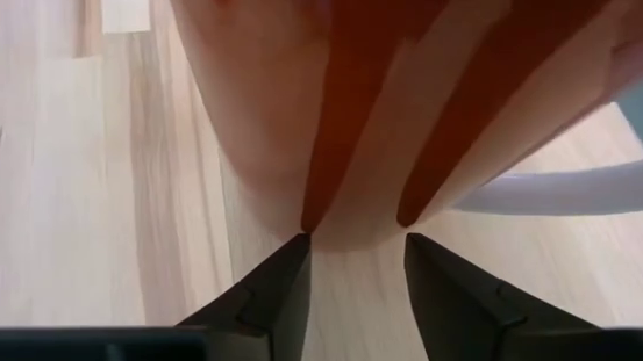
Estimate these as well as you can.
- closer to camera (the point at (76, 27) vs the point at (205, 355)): The point at (205, 355)
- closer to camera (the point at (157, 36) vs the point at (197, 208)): The point at (197, 208)
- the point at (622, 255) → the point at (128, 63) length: 46.1 centimeters
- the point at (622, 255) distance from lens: 31.5 centimeters
